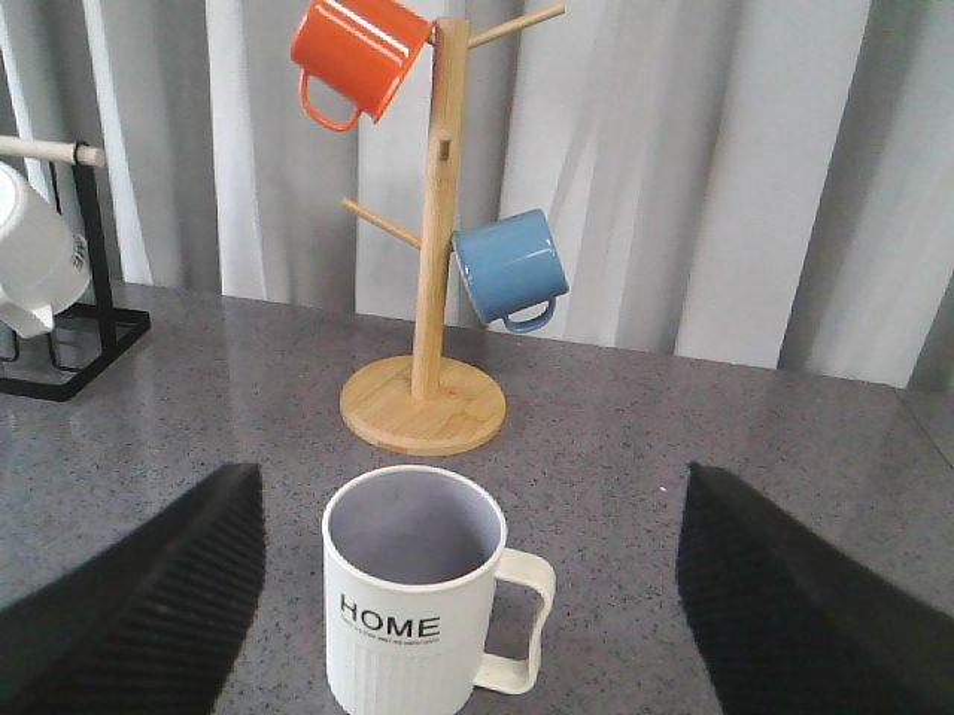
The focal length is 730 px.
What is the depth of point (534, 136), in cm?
63.3
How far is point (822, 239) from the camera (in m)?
0.66
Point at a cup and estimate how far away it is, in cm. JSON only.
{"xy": [419, 557], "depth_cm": 39.3}
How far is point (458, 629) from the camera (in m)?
0.32
